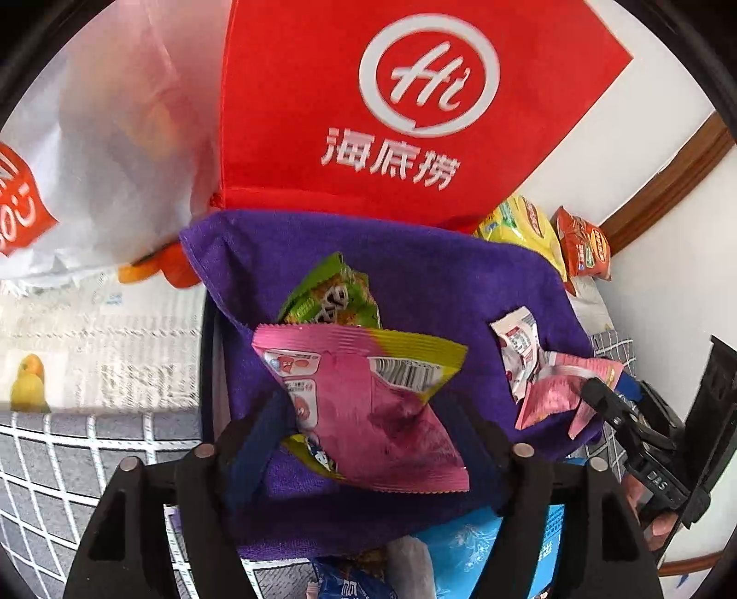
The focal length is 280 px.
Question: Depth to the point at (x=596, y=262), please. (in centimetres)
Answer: approximately 37.9 cm

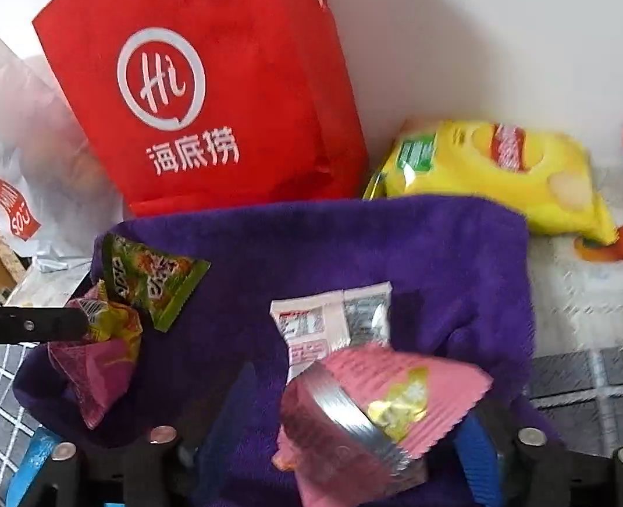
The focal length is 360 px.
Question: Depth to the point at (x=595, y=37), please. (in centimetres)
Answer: approximately 19.2 cm

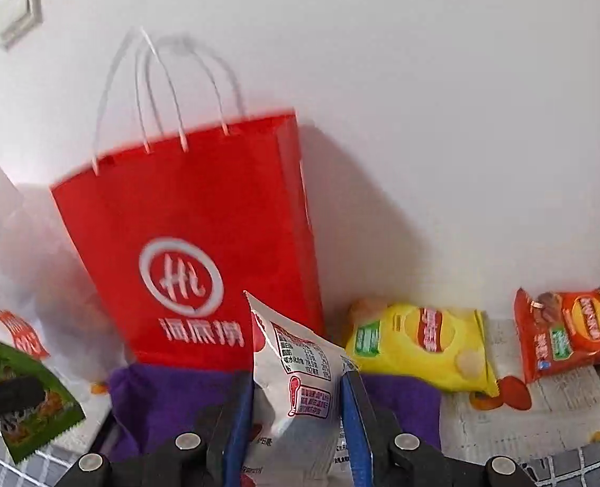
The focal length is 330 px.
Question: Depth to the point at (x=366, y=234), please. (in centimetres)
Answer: approximately 35.8 cm

